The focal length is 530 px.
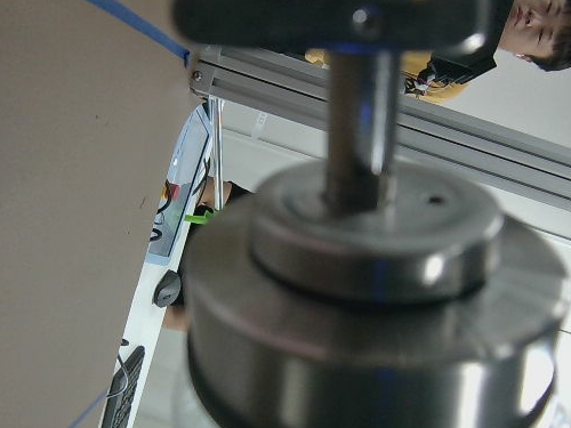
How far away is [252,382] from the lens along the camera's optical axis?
0.436 ft

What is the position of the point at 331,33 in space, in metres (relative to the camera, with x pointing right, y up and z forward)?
(0.011, 0.042, 0.124)

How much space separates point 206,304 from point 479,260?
0.255 ft

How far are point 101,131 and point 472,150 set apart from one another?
35.8 centimetres

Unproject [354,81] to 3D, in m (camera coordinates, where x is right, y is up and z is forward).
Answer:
(0.018, 0.035, 0.140)

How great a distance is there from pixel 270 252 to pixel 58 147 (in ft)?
0.814

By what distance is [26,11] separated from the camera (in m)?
0.269

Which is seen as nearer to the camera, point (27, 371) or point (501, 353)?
point (501, 353)

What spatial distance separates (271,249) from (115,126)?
31.7 centimetres

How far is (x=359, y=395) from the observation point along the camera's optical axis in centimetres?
12.3

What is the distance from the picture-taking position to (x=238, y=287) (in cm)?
14.4

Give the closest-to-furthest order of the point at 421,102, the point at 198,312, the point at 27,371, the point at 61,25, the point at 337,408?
the point at 337,408, the point at 198,312, the point at 61,25, the point at 27,371, the point at 421,102

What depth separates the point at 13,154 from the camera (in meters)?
0.295

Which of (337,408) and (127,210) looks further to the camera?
(127,210)

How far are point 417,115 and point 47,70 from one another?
1.192ft

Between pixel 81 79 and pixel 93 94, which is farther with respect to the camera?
pixel 93 94

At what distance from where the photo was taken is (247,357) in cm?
13.2

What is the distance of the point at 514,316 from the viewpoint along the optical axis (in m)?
0.145

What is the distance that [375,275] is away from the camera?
5.30 inches

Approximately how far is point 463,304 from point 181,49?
436 mm

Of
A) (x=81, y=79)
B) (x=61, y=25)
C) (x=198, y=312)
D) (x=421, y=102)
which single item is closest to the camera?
(x=198, y=312)

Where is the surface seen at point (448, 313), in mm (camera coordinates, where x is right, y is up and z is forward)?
(43, -26, 138)

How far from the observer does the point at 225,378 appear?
140 mm
